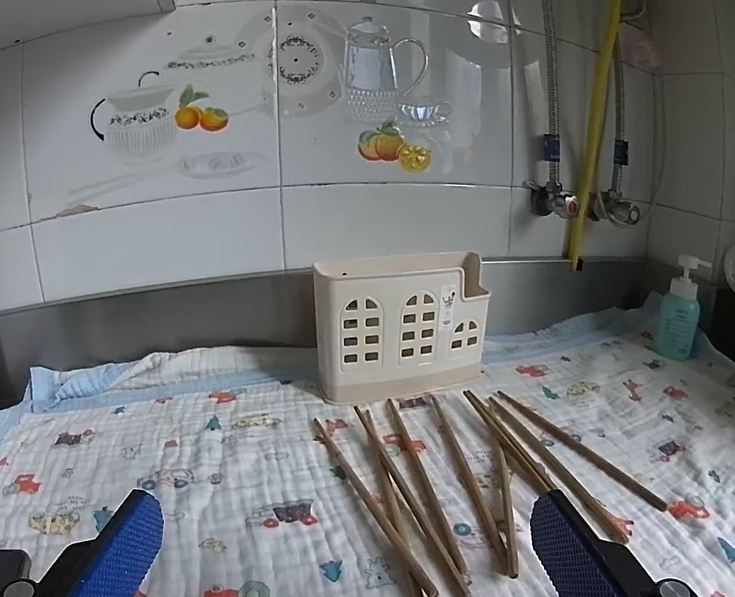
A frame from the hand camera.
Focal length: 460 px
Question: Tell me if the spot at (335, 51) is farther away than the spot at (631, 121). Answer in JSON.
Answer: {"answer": false}

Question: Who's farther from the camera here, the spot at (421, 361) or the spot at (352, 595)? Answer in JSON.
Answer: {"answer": "spot at (421, 361)"}

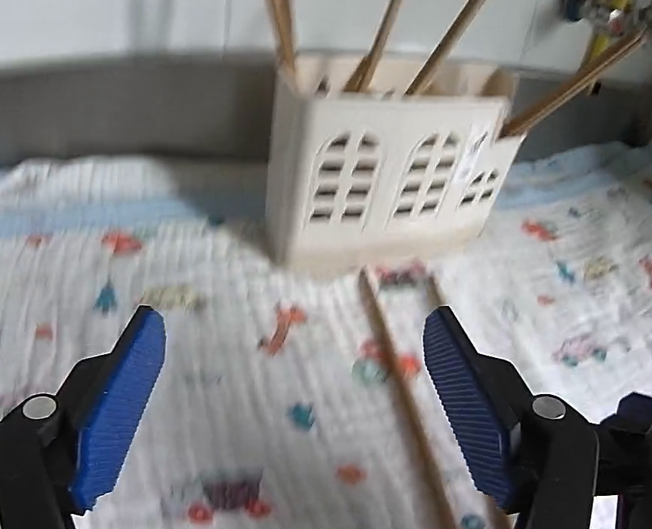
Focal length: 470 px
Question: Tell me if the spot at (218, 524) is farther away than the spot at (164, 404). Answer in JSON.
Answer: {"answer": false}

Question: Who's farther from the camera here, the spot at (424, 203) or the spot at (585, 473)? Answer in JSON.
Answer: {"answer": "spot at (424, 203)"}

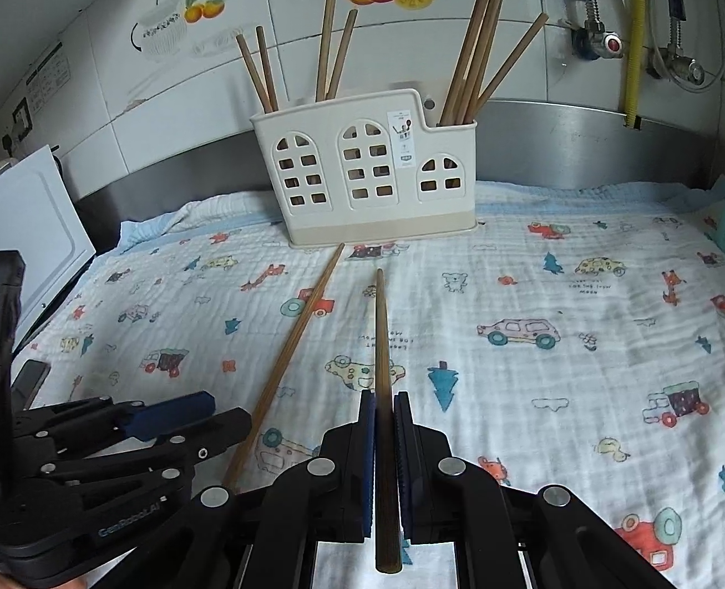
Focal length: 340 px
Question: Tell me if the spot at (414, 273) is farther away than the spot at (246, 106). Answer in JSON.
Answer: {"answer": false}

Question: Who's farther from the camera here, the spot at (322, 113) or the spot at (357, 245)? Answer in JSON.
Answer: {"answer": "spot at (357, 245)"}

